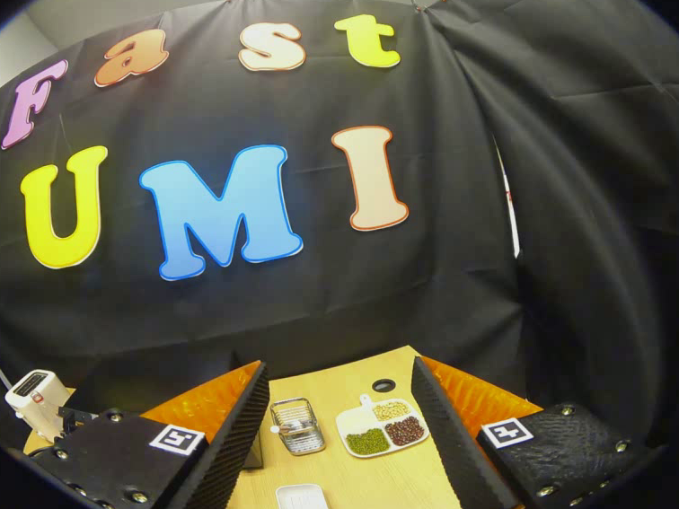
Estimate how far from the lens the point at 201,181 is. Measure in centimetres.
=> 57.4 cm.
Find the real distance, not the image one, between the point at 201,181 and the point at 554,179. Measure in centimetres.
=> 85.6 cm.
Please tell me the depth of the point at 287,361 as seen from the camera. Measure in centimetres.
=> 66.7 cm.
Depth reading at the point at 373,253? Measure in centimetres.
=> 71.7 cm.
From this vantage point, how far off is the point at 298,186? Measure in centimetres.
=> 64.8 cm.
